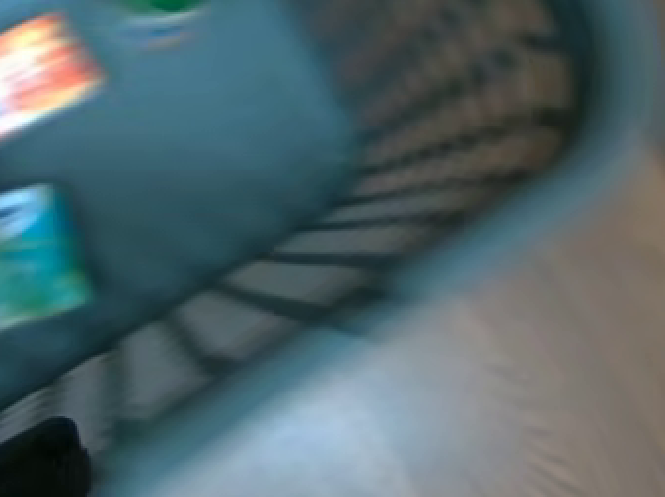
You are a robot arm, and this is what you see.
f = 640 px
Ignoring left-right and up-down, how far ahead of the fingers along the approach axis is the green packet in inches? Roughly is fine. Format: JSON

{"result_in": 10}

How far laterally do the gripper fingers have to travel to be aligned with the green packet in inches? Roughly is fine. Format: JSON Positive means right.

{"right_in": -9}

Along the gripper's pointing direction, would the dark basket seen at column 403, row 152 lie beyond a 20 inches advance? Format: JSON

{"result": false}

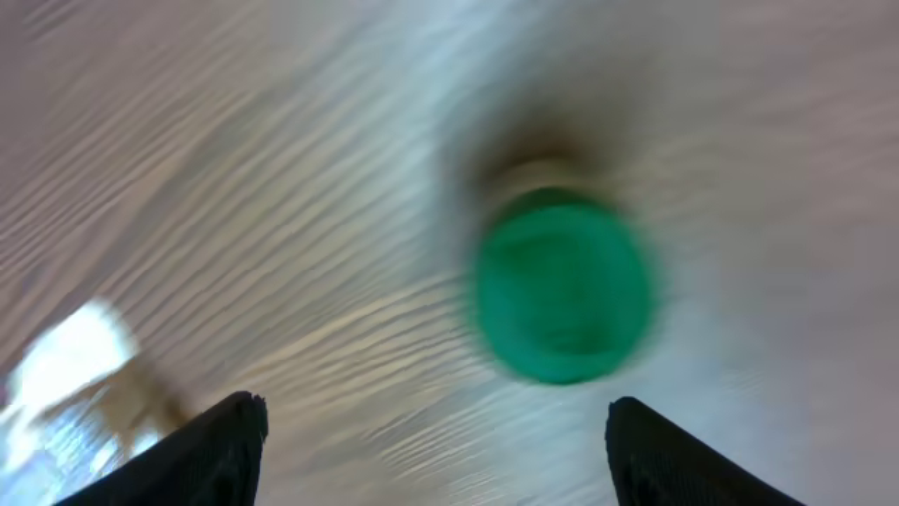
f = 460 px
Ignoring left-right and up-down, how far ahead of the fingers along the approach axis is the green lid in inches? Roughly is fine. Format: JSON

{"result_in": 3}

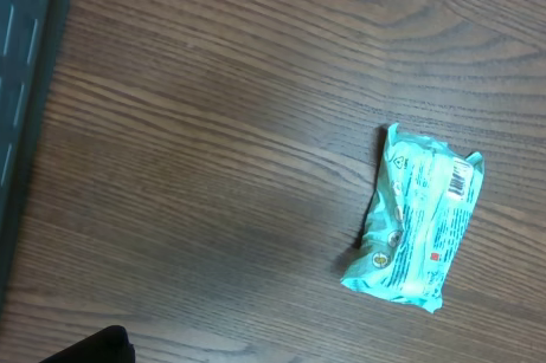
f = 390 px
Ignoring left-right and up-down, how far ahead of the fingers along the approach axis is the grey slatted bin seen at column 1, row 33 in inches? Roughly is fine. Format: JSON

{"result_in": 5}

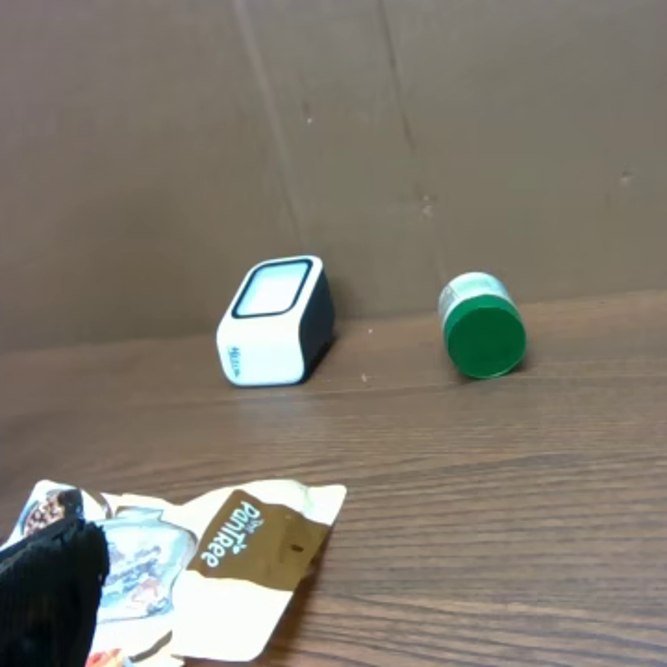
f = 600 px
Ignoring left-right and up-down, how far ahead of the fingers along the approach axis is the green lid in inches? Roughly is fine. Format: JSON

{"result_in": 15}

